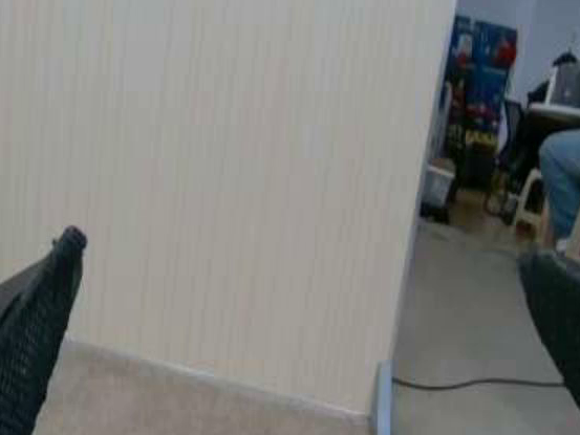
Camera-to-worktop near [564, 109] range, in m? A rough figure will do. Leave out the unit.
2.92
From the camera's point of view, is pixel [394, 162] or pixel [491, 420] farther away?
pixel [491, 420]
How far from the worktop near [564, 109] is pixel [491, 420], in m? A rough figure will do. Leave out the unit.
2.08
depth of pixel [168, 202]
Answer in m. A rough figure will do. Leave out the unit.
1.10
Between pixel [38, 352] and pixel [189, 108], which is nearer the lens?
pixel [38, 352]
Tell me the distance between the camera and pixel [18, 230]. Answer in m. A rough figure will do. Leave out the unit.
1.11
